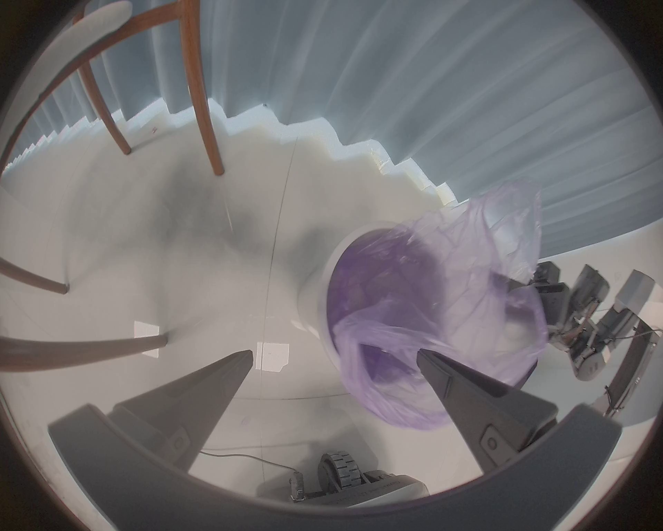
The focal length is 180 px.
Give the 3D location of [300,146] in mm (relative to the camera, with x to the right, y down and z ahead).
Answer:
(-98, -379, 495)

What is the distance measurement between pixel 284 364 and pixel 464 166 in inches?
34.17

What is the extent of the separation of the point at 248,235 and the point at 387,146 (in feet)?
1.878

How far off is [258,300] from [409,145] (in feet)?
2.175

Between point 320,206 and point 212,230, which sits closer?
point 212,230

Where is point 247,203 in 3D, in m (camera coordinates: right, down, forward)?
(-0.213, -0.159, 0.411)

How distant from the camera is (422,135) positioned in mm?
451

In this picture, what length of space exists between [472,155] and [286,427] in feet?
3.302

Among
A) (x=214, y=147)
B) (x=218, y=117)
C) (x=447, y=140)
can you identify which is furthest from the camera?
(x=447, y=140)

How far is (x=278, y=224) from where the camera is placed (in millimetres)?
431

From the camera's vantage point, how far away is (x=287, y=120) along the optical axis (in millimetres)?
427

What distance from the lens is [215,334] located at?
336 millimetres

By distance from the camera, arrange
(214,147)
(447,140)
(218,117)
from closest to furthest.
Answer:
(214,147) < (218,117) < (447,140)

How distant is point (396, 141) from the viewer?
0.530 metres

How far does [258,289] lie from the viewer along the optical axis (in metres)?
0.390

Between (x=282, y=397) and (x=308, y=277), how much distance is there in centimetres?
30.0

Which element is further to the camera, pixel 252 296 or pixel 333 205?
pixel 333 205

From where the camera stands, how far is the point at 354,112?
0.403 meters

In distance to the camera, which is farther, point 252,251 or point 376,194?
point 376,194

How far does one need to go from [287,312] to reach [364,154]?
23.22 inches

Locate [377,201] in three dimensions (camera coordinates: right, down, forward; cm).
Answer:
(14.9, -21.2, 55.5)

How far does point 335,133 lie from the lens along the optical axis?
1.819ft

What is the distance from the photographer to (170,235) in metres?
0.328
